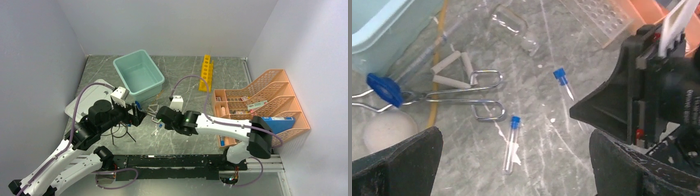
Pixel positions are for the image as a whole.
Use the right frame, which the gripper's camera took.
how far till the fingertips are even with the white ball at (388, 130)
~9.5 cm
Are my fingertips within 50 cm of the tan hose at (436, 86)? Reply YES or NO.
YES
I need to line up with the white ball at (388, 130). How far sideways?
left: 16.7 cm
